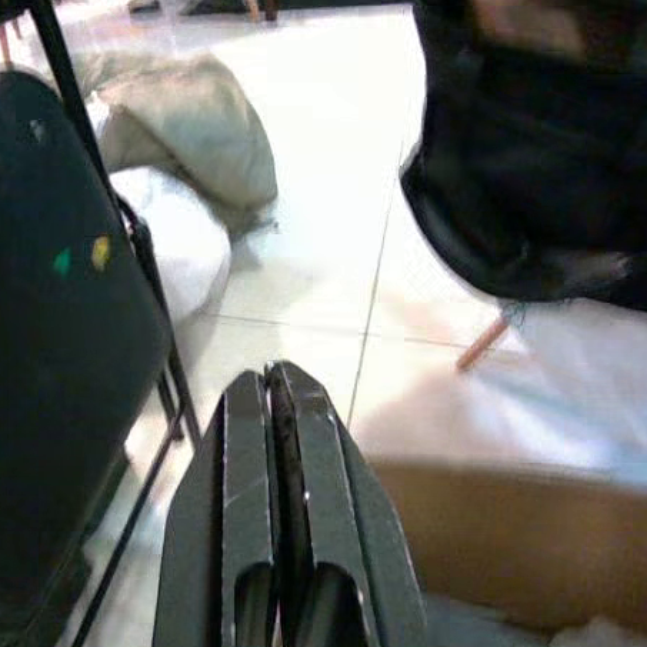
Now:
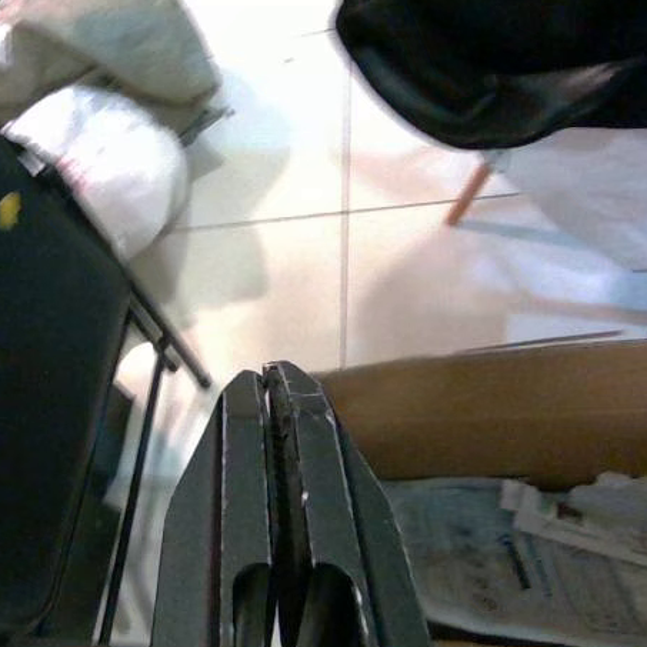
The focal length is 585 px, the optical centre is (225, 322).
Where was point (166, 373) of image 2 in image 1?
[173, 442]
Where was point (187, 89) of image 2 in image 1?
[246, 195]
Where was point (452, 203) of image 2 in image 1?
[464, 349]
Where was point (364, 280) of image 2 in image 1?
[372, 399]
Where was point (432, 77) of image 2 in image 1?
[477, 231]
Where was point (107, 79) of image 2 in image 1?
[181, 169]
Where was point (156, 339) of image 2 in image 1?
[175, 405]
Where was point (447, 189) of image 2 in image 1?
[462, 335]
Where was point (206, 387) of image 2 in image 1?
hidden
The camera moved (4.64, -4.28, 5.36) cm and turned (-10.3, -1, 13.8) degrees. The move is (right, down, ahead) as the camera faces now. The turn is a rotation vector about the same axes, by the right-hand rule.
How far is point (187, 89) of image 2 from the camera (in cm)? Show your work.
In image 1: (246, 195)
Lens distortion: small
With the camera's turn undone = (246, 195) rotated by (10.3, 1, -13.8) degrees = (212, 77)
Shift in x = 212 - 187 = 25 px
Pixels from centre = 212 - 225 = -13 px
Depth = (focal length · move right - pixels from centre · move ahead) / shift = (585 · 4.64 - (-13) · 5.36) / 25 = (2714.4 - (-69.68)) / 25 = 2784.08 / 25 = 111.4 cm
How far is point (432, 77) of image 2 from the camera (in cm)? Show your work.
In image 1: (477, 231)
Lens distortion: small
With the camera's turn undone = (477, 231) rotated by (10.3, 1, -13.8) degrees = (460, 55)
Shift in x = 460 - 432 = 28 px
Pixels from centre = 460 - 225 = 235 px
Depth = (focal length · move right - pixels from centre · move ahead) / shift = (585 · 4.64 - 235 · 5.36) / 28 = (2714.4 - 1259.6) / 28 = 1454.8 / 28 = 52.0 cm
